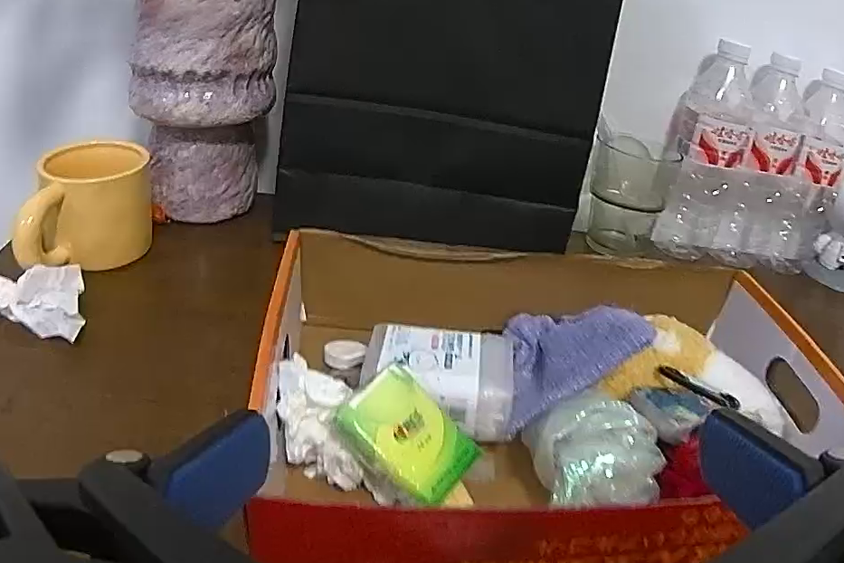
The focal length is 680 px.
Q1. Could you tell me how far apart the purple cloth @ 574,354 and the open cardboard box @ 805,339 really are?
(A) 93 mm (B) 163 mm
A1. (B)

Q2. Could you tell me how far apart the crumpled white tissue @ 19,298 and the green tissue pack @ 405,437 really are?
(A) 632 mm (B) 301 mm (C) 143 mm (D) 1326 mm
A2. (B)

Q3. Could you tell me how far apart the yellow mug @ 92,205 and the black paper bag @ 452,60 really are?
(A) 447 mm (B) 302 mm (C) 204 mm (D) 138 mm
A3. (B)

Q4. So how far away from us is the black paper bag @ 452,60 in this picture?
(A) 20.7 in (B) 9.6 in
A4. (A)

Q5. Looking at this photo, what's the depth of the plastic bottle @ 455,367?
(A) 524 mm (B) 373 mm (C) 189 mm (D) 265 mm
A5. (B)

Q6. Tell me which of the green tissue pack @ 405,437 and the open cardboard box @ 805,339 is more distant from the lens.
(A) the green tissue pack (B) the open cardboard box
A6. (B)

